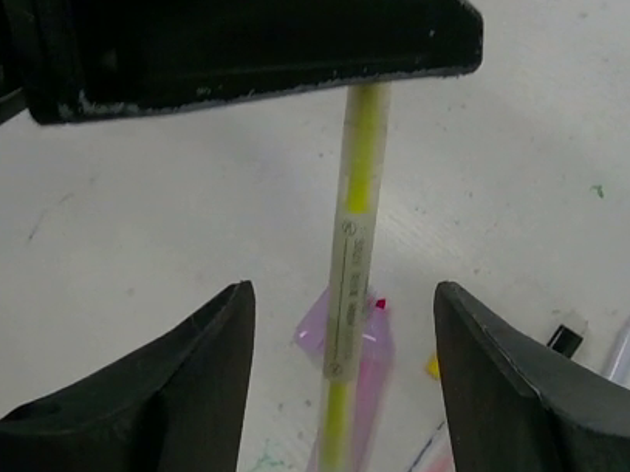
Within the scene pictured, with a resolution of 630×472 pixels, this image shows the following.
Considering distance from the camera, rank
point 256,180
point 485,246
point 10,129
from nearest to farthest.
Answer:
point 485,246 < point 256,180 < point 10,129

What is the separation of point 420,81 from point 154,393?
0.316 meters

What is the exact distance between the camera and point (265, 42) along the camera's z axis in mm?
113

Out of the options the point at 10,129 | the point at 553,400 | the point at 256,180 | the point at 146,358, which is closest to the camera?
the point at 553,400

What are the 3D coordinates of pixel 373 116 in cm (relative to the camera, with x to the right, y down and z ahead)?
(1.3, -2.7, 13.5)

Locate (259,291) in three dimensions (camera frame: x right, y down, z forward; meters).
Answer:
(-0.031, 0.031, 0.353)

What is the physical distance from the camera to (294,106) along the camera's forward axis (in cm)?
39.0

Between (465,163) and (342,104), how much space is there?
88 millimetres

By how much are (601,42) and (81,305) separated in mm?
351

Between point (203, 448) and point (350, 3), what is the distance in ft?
0.273

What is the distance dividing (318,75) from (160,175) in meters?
0.305

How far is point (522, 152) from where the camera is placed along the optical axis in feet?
1.082

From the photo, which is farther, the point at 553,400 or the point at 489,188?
the point at 489,188

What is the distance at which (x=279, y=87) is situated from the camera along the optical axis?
0.381ft

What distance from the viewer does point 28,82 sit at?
0.324ft

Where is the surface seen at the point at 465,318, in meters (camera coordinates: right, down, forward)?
(0.029, 0.016, 0.115)

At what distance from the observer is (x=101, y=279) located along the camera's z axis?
391 mm

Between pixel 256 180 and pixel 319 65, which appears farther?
pixel 256 180

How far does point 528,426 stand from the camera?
73 mm

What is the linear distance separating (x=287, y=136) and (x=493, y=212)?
0.137 metres

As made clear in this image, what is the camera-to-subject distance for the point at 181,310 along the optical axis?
364 mm

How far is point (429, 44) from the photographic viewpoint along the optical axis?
120mm

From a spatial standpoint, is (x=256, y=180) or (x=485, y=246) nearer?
(x=485, y=246)
